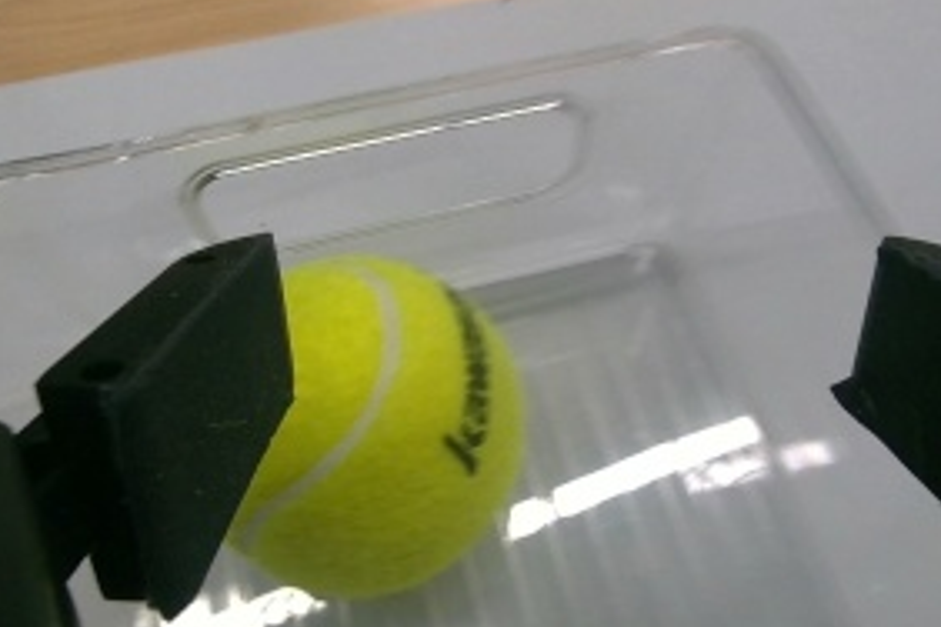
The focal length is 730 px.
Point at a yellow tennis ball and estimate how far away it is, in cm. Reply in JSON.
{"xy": [388, 425], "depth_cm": 13.2}
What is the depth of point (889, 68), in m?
0.253
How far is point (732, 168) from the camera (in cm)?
23.0
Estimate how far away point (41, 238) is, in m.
0.149
